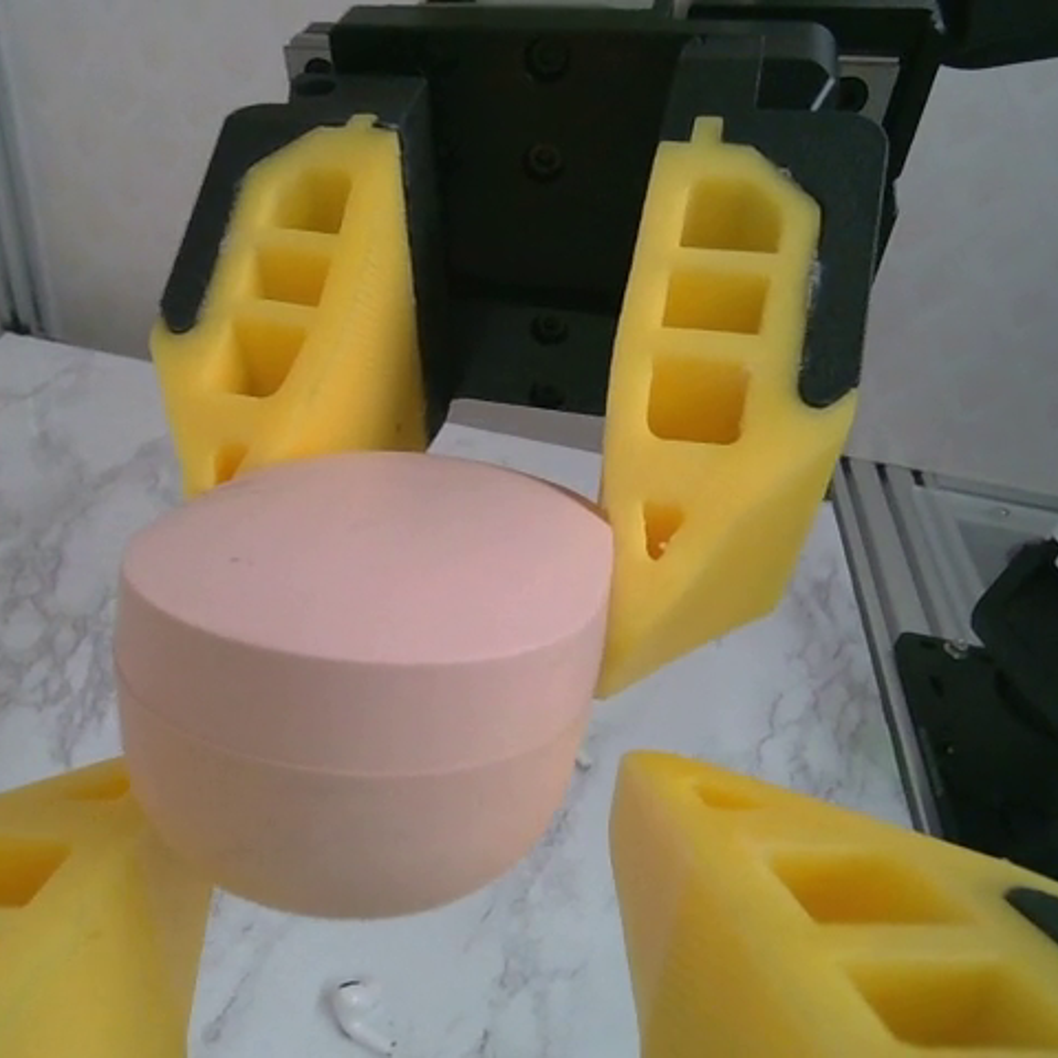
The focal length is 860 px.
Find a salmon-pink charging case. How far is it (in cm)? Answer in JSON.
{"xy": [360, 640], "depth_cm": 5.9}
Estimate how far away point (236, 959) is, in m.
0.368
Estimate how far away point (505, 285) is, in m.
0.149
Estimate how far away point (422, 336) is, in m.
0.132
